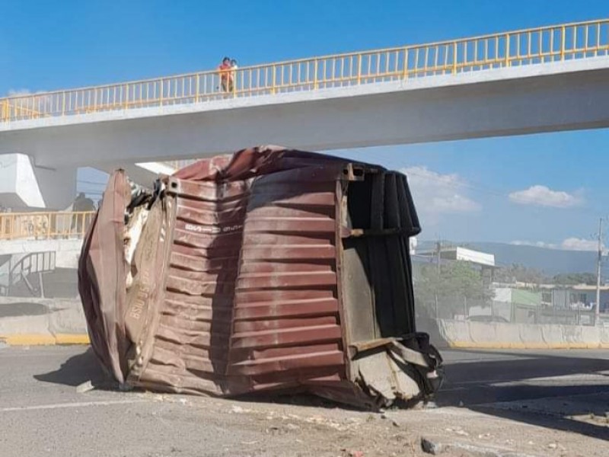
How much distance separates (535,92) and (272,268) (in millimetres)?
11935

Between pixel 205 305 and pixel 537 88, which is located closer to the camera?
pixel 205 305

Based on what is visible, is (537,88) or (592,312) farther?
(592,312)

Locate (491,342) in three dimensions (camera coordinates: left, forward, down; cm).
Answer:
(-654, 2586, 398)

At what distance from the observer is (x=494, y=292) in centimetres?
3222

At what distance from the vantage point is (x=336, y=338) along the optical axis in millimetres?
8320

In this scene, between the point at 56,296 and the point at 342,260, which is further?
the point at 56,296

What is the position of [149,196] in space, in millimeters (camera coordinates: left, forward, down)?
(2041, 9742, -416)

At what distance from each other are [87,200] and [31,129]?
5233 mm

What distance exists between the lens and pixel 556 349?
90.4 ft

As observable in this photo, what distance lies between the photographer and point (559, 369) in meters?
16.2

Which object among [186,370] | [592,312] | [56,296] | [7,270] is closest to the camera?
[186,370]

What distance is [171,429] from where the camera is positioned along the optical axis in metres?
7.16

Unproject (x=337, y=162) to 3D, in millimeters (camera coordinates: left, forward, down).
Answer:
(-396, 8852, -788)

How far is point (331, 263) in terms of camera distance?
28.0ft

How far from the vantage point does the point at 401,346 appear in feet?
28.6

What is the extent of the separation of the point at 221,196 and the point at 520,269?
48.7 m

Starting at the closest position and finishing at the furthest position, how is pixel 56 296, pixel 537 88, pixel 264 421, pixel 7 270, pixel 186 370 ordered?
pixel 264 421
pixel 186 370
pixel 537 88
pixel 56 296
pixel 7 270

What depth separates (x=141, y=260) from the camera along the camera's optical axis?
919 centimetres

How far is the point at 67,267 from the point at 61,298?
4.18m

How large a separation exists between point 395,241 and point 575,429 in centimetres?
293

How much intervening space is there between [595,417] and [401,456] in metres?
3.77

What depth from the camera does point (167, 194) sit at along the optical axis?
31.4ft
